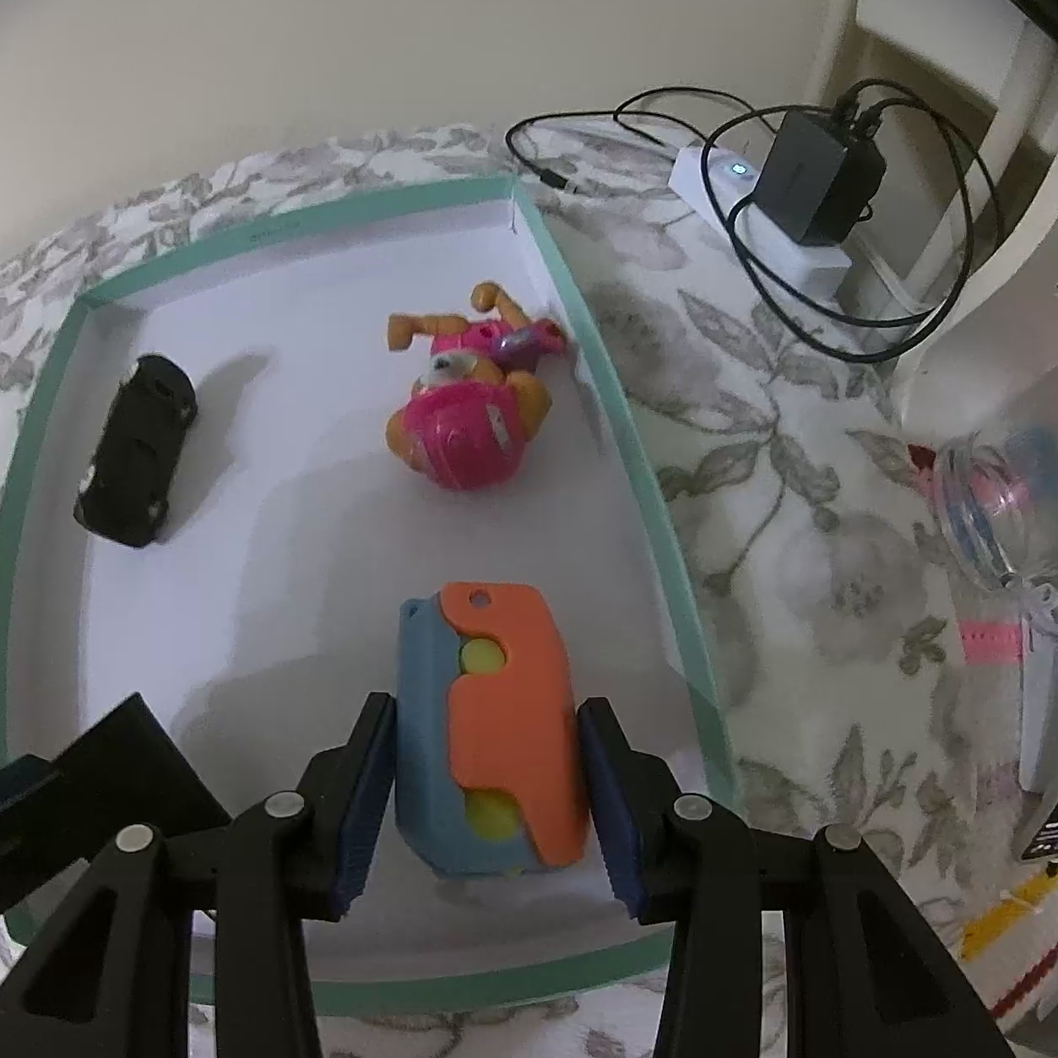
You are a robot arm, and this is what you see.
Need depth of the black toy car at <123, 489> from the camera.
14.1cm
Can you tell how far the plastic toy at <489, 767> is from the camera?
10.0cm
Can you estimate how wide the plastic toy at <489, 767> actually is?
3.7cm
